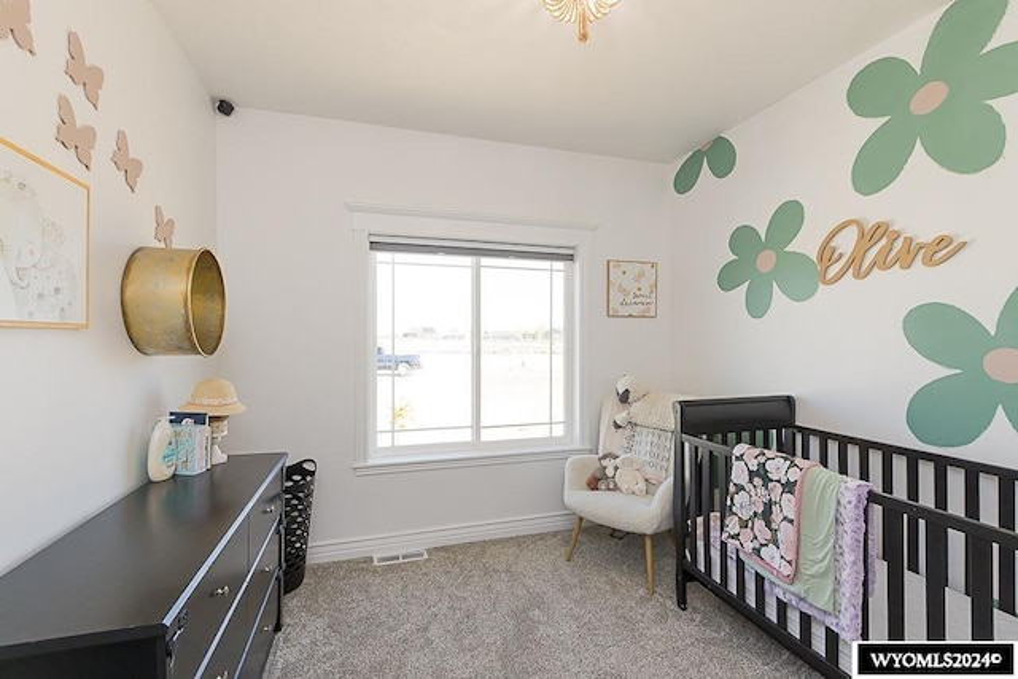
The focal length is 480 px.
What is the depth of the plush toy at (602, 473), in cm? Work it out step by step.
Opposite edges: (606, 452), (606, 490)
True size: about 21.7 cm
Apparent size = 490 - 452 = 38 px
Depth = focal length * true size / apparent size = 480 * 21.7 / 38 = 274.1 cm
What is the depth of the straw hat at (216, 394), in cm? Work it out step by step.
Opposite edges: (187, 399), (245, 409)
True size: about 23.1 cm
Apparent size = sqrt((245 - 187)^2 + (409 - 399)^2) = 59 px
Depth = focal length * true size / apparent size = 480 * 23.1 / 59 = 187.9 cm
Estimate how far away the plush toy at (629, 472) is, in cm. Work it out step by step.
Opposite edges: (630, 454), (630, 494)
True size: about 22.4 cm
Apparent size = 494 - 454 = 40 px
Depth = focal length * true size / apparent size = 480 * 22.4 / 40 = 268.8 cm
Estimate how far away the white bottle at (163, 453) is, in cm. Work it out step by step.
Opposite edges: (161, 417), (161, 481)
True size: about 21.8 cm
Apparent size = 481 - 417 = 64 px
Depth = focal length * true size / apparent size = 480 * 21.8 / 64 = 163.5 cm
